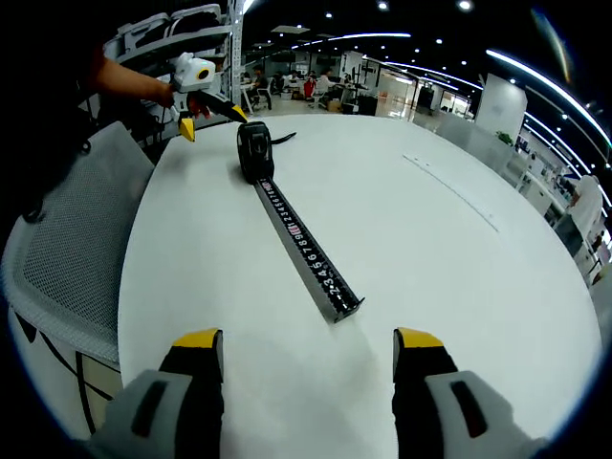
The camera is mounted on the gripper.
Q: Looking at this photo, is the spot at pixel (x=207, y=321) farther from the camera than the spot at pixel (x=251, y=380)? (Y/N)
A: Y
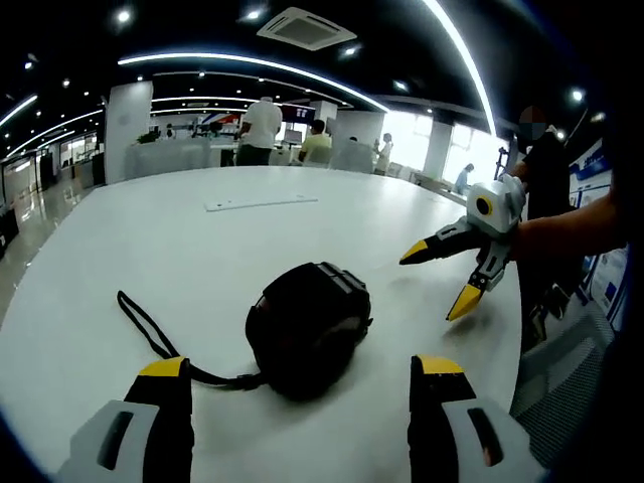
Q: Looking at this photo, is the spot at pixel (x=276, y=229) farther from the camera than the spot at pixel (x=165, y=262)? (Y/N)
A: Y
